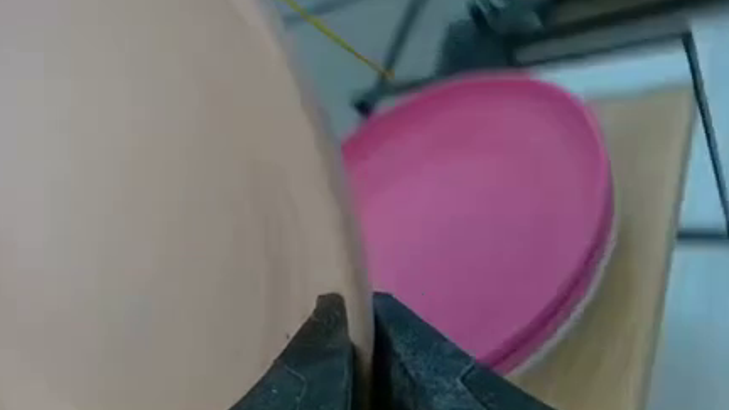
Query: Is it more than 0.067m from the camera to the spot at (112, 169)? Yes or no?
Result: Yes
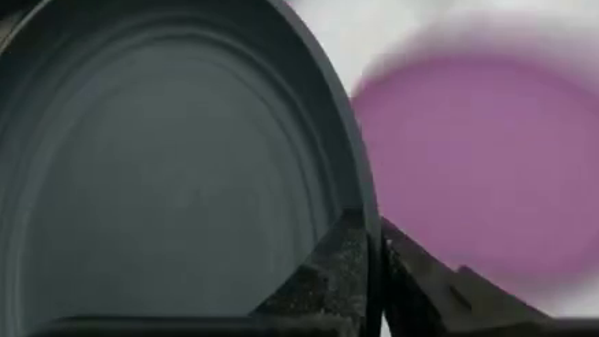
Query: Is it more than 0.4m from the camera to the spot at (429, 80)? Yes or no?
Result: No
